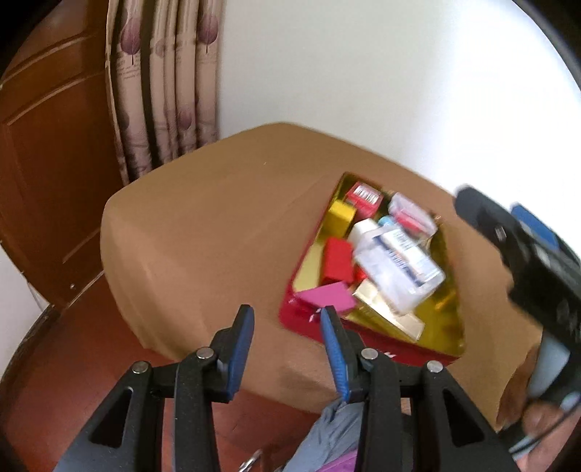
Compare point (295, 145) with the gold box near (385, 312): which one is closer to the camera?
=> the gold box near (385, 312)
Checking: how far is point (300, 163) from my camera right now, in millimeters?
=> 423mm
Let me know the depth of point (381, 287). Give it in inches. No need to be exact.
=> 8in
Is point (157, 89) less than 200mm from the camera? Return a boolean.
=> false
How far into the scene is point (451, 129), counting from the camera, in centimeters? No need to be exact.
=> 40cm
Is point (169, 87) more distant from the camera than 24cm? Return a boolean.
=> true
